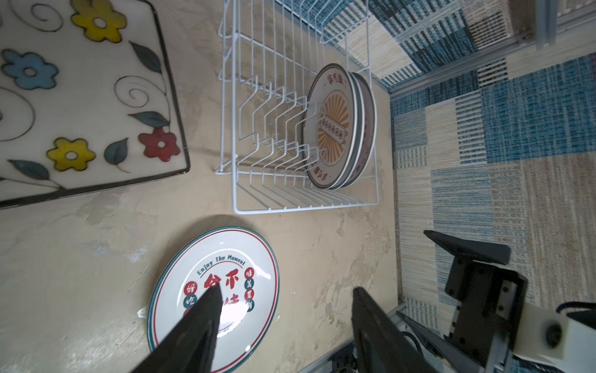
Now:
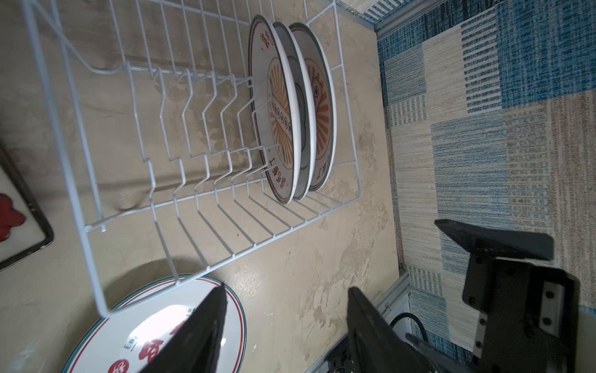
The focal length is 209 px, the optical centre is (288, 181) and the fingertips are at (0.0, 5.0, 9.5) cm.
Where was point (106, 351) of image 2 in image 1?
[187, 269]
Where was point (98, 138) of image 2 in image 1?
[211, 119]
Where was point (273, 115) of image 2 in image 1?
[322, 129]
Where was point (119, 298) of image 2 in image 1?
[199, 234]
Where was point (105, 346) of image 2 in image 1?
[186, 266]
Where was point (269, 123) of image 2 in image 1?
[315, 135]
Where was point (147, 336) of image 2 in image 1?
[212, 270]
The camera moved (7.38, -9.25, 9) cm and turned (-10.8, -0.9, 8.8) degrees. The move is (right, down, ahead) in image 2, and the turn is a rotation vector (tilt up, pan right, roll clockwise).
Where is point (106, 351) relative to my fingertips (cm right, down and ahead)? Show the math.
In image 1: (187, 269)
Lens distortion: small
With the camera's turn undone = (187, 269) rotated by (10.8, 0.9, -8.8) degrees = (208, 238)
Parallax in y = 238 − 351 = -113 px
Pixels from centre = 238 − 181 = 57 px
Depth = (focal length × move down − pixels from centre × move ahead) / parallax = (209 × (-9.25) − 57 × 9) / (-113) = (-1933.25 − 513) / (-113) = -2446.25 / (-113) = 21.6 cm
Right of the camera ≈ -18.9 cm
Down from the camera ≈ 16.5 cm
From the fingertips = (right, down, depth) − fingertips = (-18.9, 16.5, 21.6) − (0.0, 5.0, 9.5) = (-18.9, 11.5, 12.1) cm
Would the fingertips close on that exact spot? no
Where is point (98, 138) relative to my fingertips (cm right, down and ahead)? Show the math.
In image 1: (211, 119)
Lens distortion: small
With the camera's turn undone = (211, 119) rotated by (10.8, 0.9, -8.8) degrees = (197, 87)
Parallax in x = 197 − 98 = 99 px
Pixels from centre = 197 − 288 = -91 px
Depth = (focal length × move right − pixels from centre × move ahead) / parallax = (209 × 7.38 − (-91) × 9) / 99 = (1542.42 − (-819)) / 99 = 2361.42 / 99 = 23.9 cm
Right of the camera ≈ -21.8 cm
Down from the camera ≈ -4.6 cm
From the fingertips = (right, down, depth) − fingertips = (-21.8, -4.6, 23.9) − (0.0, 5.0, 9.5) = (-21.8, -9.6, 14.4) cm
Would the fingertips close on that exact spot? no
